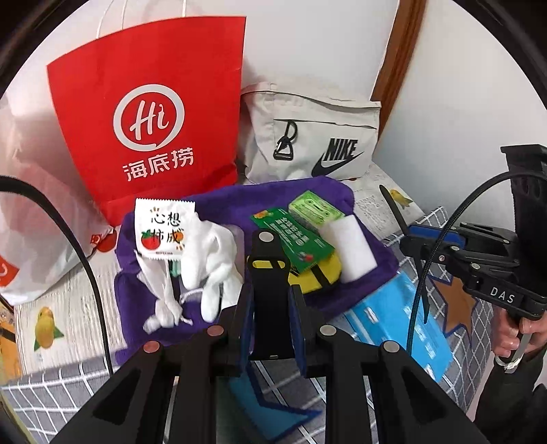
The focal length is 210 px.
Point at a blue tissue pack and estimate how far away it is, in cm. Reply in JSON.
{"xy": [399, 318], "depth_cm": 18.9}
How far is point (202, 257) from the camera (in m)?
0.184
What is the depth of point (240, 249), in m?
0.272
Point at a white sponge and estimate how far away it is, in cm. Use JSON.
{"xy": [348, 249], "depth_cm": 25.2}
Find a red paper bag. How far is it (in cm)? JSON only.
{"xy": [154, 120], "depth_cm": 18.2}
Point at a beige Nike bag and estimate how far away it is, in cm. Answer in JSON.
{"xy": [314, 137], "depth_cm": 30.6}
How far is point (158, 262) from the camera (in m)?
0.203
